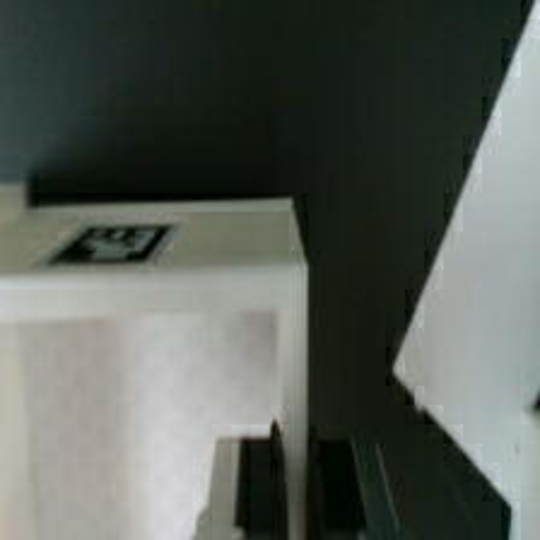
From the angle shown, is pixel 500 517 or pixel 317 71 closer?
pixel 317 71

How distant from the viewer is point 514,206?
135 millimetres

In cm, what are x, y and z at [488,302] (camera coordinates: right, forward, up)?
(7.7, 13.8, -0.7)

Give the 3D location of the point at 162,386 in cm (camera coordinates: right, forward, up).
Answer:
(-3.6, 12.4, -2.2)

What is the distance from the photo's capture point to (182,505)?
0.424 ft

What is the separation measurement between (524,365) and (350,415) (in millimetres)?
67

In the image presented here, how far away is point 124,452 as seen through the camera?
126 millimetres

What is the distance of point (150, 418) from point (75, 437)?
0.02 m

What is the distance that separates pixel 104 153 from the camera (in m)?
0.12

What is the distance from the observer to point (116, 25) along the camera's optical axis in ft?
0.37

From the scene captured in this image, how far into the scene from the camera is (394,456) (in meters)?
0.14

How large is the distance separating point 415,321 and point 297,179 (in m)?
0.05

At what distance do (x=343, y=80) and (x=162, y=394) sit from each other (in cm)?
8.2

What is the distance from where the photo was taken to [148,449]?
4.97 inches

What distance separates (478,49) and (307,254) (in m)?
0.07

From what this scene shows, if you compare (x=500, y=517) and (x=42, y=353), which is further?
(x=500, y=517)

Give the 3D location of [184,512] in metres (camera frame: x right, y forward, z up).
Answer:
(-0.030, 0.130, -0.047)

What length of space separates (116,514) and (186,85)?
8.3cm

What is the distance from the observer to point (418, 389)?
0.453ft

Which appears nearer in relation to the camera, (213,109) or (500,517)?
(213,109)

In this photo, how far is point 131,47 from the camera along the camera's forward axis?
0.12m
